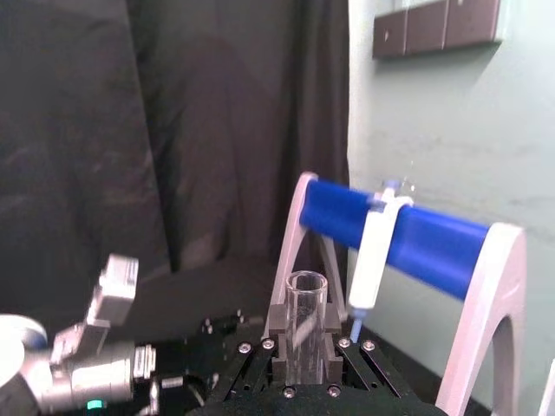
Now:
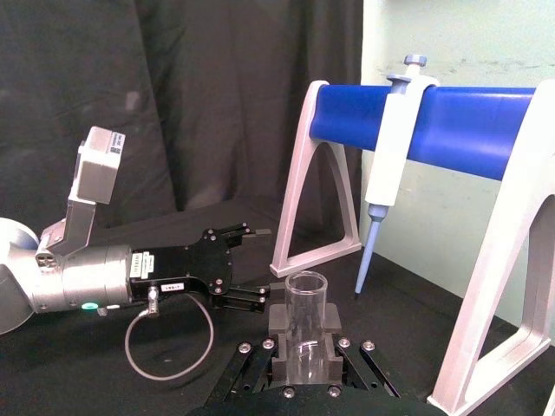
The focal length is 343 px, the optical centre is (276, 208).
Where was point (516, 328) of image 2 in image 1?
[489, 411]
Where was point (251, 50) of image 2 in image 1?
[246, 123]
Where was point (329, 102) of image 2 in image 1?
[318, 197]
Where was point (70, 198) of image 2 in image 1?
[88, 319]
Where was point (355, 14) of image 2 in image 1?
[342, 91]
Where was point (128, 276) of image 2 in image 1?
[132, 374]
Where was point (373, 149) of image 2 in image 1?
[357, 248]
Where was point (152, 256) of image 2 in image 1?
[153, 352]
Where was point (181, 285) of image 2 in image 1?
[180, 379]
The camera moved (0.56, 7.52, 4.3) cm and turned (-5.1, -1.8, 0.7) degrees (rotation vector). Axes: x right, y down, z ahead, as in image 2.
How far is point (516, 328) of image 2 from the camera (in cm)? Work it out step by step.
In image 1: (489, 411)
Lens distortion: small
Corrected for the turn = (489, 411) rotated by (5.1, 1.8, -0.7) degrees = (496, 373)
Shift in y = 373 - 328 = 45 px
Pixels from centre = 373 - 208 = 165 px
Depth = (focal length * move down - pixels from centre * move ahead) / shift = (343 * 7.52 - 165 * 4.3) / 45 = (2579.36 - 709.5) / 45 = 1869.86 / 45 = 41.6 cm
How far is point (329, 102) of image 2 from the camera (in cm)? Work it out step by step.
In image 1: (318, 197)
Lens distortion: small
Corrected for the turn = (318, 197) rotated by (5.1, 1.8, -0.7) degrees = (329, 166)
Shift in y = 166 - 102 = 64 px
Pixels from centre = 166 - 208 = -42 px
Depth = (focal length * move down - pixels from centre * move ahead) / shift = (343 * 7.52 - (-42) * 4.3) / 64 = (2579.36 - (-180.6)) / 64 = 2759.96 / 64 = 43.1 cm
